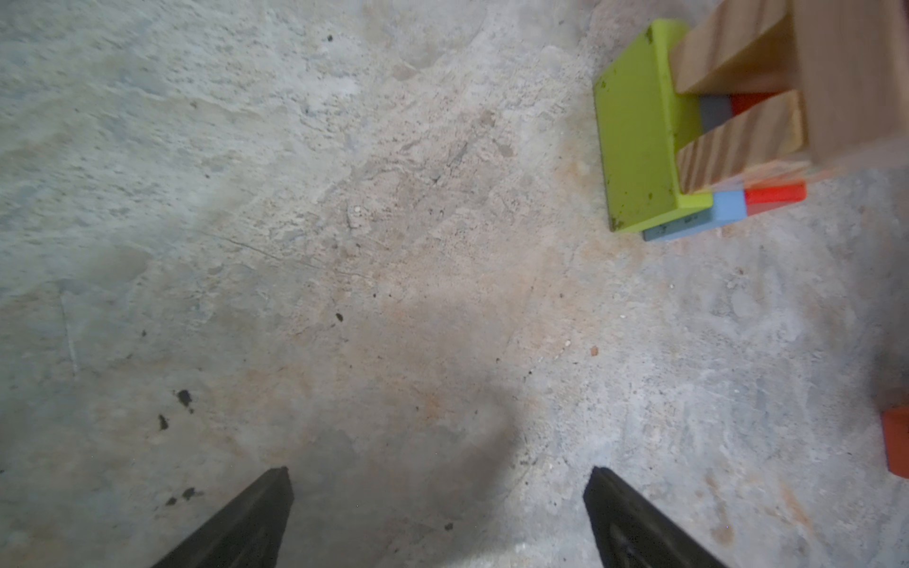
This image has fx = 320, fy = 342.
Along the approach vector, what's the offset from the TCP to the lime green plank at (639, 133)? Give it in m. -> 0.066
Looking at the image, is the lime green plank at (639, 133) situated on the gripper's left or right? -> right
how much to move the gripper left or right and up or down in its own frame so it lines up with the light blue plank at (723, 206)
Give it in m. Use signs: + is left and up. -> [-0.098, 0.067]
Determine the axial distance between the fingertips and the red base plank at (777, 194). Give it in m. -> 0.054
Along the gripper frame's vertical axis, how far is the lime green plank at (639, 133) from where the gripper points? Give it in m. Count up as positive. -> 0.087
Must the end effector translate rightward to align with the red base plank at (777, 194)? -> Yes
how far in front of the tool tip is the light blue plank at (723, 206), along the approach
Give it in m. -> 0.048
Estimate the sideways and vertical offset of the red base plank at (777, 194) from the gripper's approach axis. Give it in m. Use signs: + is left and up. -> [-0.122, 0.069]
